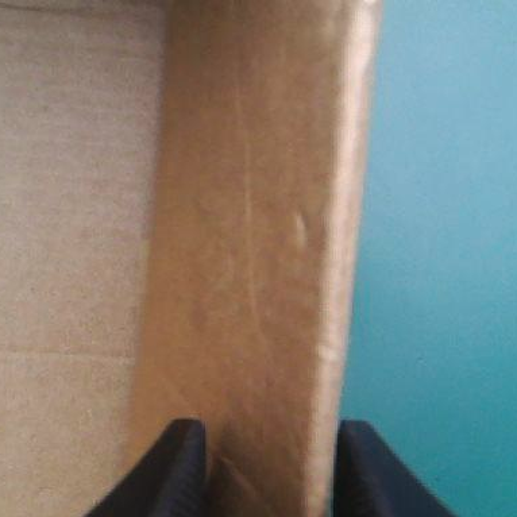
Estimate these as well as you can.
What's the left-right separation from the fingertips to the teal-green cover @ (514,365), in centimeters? right by 7.2 cm
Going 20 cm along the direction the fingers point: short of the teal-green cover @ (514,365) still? no
